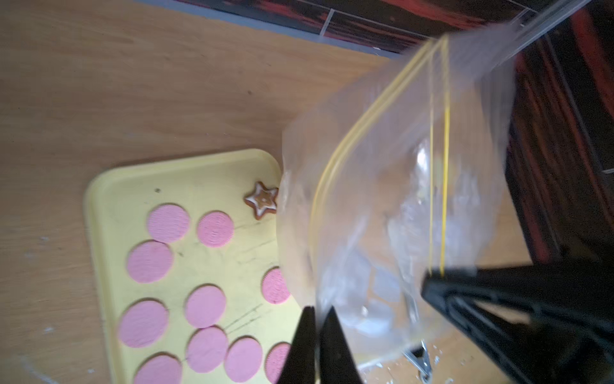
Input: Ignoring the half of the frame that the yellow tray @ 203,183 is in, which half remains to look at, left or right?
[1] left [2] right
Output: [2]
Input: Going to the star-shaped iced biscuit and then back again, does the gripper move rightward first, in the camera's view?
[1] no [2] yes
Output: [1]
